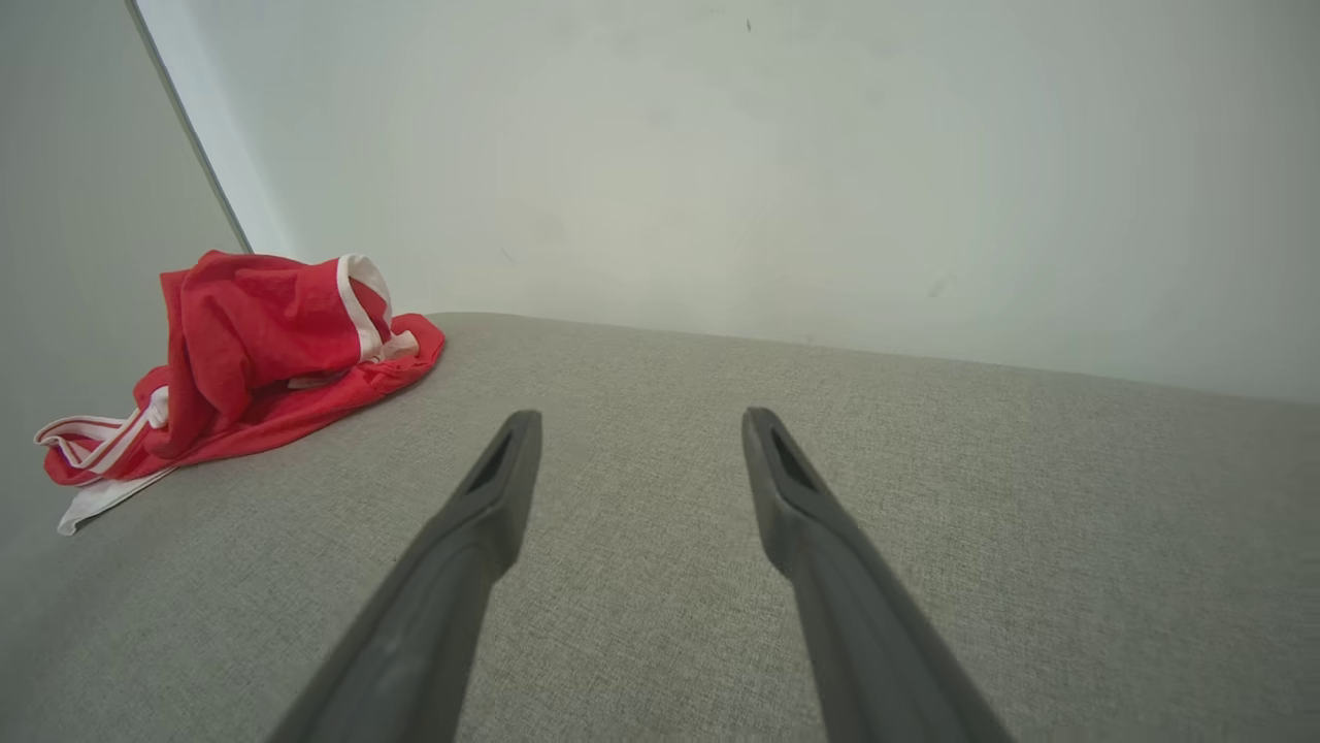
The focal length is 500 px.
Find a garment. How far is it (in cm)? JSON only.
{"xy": [291, 347], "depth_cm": 36.3}
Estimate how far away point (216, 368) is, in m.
0.335
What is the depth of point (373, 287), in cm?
39.7
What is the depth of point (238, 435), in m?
0.345
